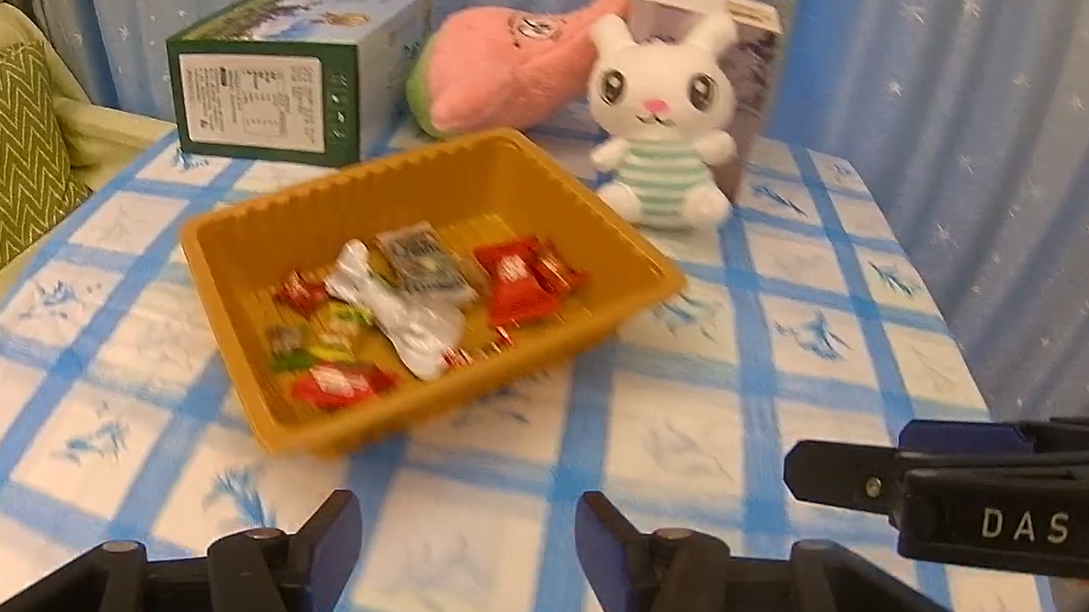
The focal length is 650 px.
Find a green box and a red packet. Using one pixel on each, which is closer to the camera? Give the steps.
Green box: pixel (276, 100), depth ≈ 55.8 cm
Red packet: pixel (513, 283), depth ≈ 44.2 cm
Compare the depths: 44.2 < 55.8
Closer: red packet
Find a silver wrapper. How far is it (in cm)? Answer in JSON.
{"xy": [403, 318], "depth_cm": 42.0}
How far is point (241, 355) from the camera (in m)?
0.339
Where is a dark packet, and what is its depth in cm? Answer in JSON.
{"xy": [425, 257], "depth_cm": 46.0}
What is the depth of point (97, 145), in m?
1.110
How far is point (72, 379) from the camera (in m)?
0.397
